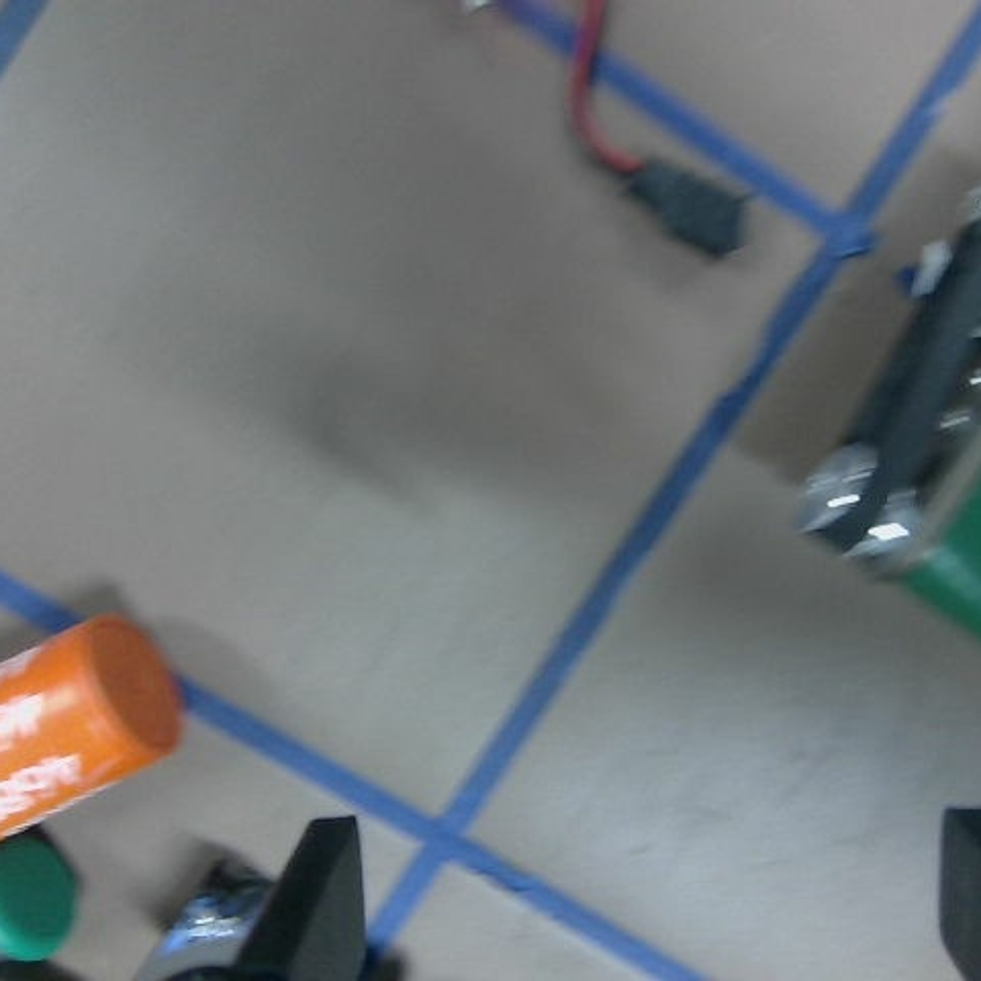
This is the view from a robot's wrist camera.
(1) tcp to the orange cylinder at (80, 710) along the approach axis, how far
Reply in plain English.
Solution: The along-axis distance from the fingertips to the orange cylinder at (80, 710) works out to 0.094 meters.
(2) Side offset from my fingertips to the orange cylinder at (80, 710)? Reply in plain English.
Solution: The arm's lateral step to align the jaws with the orange cylinder at (80, 710) is 0.146 meters to the left.
